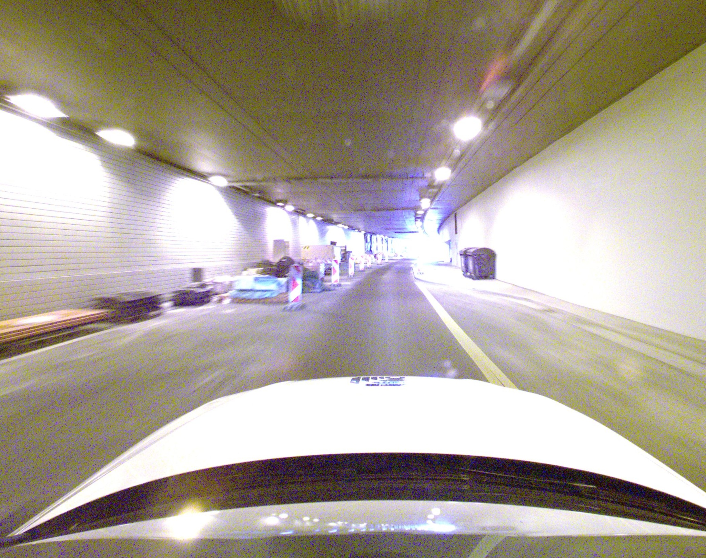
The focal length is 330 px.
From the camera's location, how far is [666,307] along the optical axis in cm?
542

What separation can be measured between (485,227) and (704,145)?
1190 cm

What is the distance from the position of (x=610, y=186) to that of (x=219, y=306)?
10121mm

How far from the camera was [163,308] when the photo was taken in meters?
8.80

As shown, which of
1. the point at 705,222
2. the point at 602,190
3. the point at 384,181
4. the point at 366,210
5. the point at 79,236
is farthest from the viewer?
the point at 366,210

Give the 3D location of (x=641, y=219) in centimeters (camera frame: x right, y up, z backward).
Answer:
(534, 108, -580)

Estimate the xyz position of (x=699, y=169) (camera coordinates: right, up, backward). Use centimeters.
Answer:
(518, 160, -456)

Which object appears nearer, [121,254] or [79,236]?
[79,236]

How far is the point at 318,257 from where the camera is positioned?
2118 cm

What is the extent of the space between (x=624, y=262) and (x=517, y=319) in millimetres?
2332

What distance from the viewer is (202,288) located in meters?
10.5

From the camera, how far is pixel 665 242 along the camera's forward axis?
533 centimetres

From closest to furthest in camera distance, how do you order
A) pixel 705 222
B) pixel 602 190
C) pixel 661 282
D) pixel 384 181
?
pixel 705 222, pixel 661 282, pixel 602 190, pixel 384 181

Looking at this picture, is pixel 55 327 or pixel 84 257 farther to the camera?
pixel 84 257

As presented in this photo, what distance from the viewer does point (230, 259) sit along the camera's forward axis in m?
15.0

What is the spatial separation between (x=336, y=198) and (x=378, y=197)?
2328mm

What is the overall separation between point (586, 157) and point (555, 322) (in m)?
3.92

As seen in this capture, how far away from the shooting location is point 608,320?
6278 millimetres

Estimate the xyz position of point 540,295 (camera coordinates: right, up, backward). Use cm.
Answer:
(562, -46, -974)

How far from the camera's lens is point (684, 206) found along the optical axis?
16.0 ft

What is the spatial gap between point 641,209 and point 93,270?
39.0ft

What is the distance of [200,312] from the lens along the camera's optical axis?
8818mm

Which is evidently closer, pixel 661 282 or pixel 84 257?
pixel 661 282
